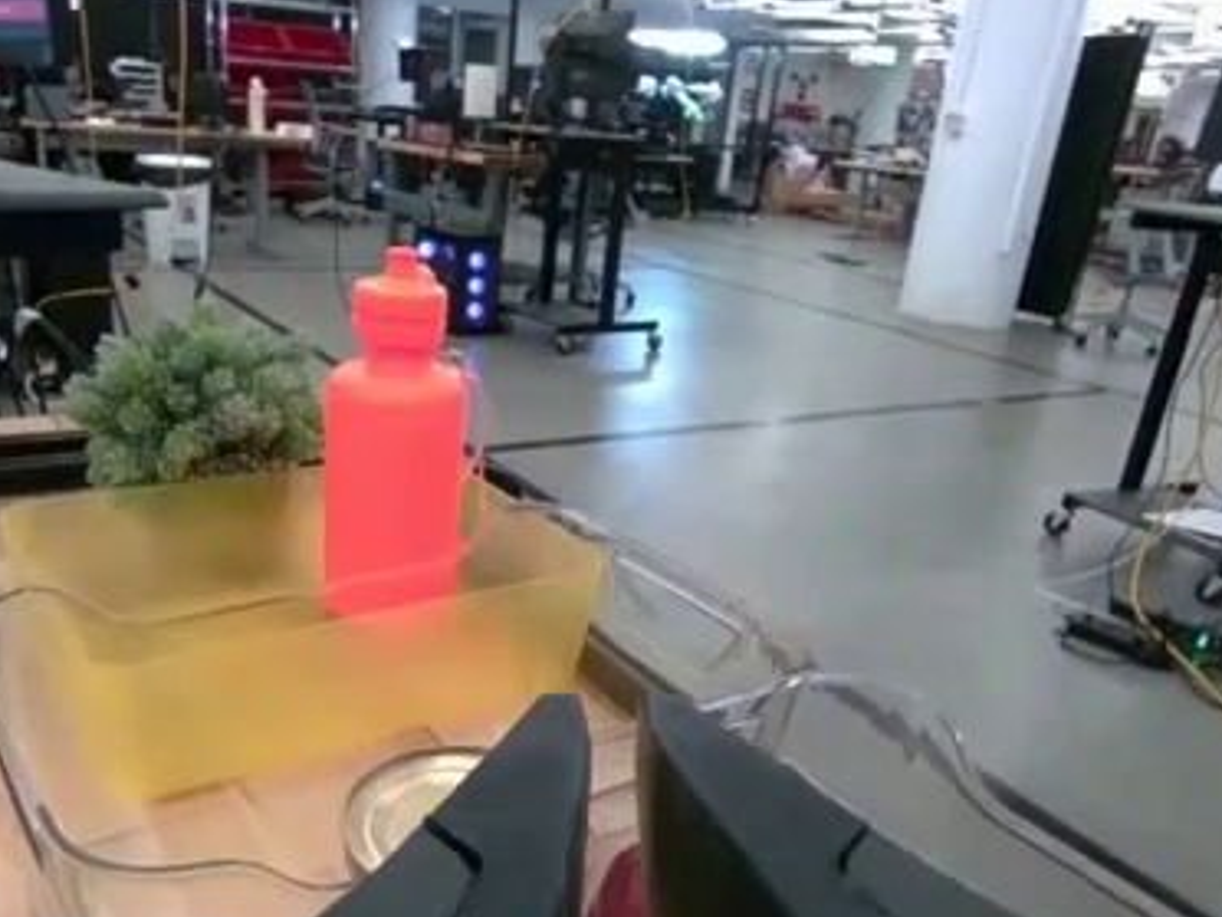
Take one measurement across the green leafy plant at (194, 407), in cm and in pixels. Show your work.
Real size: about 8.6 cm
Edges: (184, 322), (203, 475)
Size in the image = sqrt((203 - 184)^2 + (475 - 322)^2) = 154 px
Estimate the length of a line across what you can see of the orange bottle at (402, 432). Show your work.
Real size: about 7.0 cm
Edges: (326, 432), (464, 432)
Size in the image = 464 - 326 = 138 px
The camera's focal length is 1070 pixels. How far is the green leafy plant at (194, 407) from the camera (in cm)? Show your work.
Depth = focal length * real size / size in the image = 1070 * 8.6 / 154 = 59.8 cm
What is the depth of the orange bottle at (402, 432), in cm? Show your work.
Depth = focal length * real size / size in the image = 1070 * 7.0 / 138 = 54.3 cm
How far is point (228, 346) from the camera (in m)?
0.591
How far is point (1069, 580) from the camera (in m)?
3.015
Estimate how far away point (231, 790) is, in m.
0.445
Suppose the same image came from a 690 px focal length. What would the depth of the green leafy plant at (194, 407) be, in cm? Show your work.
Depth = focal length * real size / size in the image = 690 * 8.6 / 154 = 38.5 cm
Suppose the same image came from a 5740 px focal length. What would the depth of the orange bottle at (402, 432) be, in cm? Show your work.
Depth = focal length * real size / size in the image = 5740 * 7.0 / 138 = 291.2 cm
